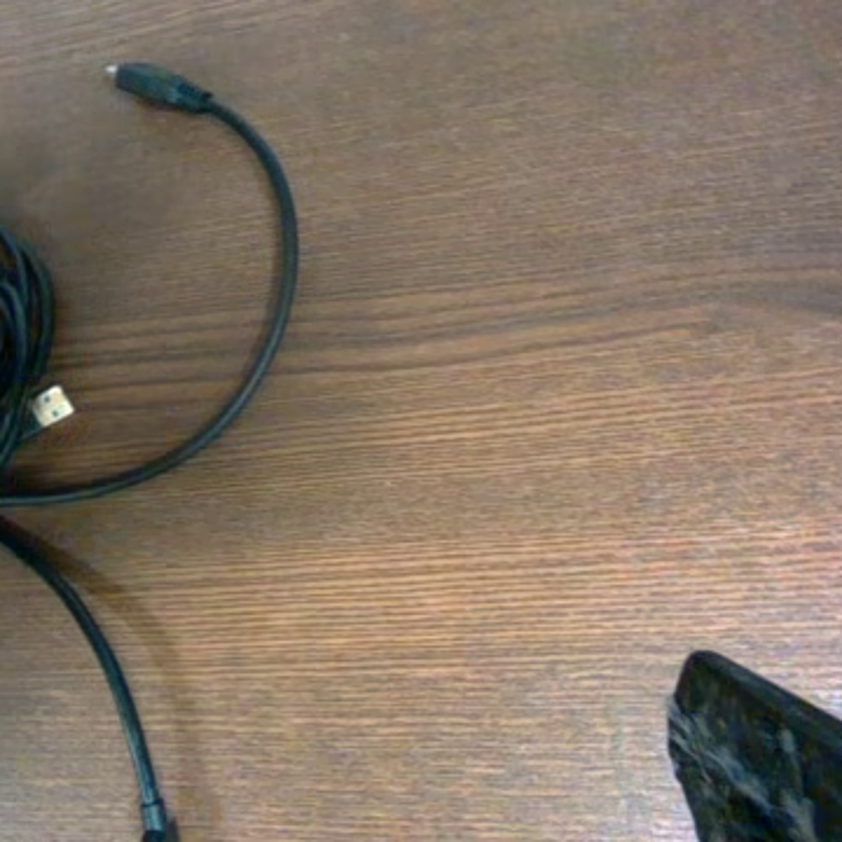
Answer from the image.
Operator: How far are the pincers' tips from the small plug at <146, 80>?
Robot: 0.294 m
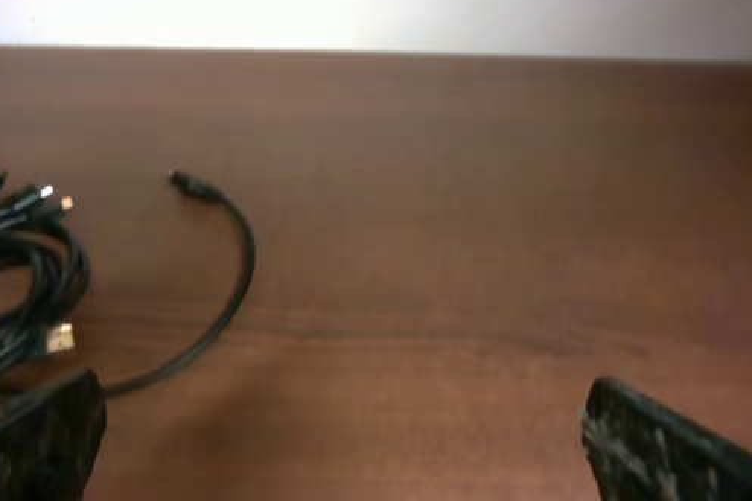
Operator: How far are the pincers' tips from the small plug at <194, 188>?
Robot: 0.309 m
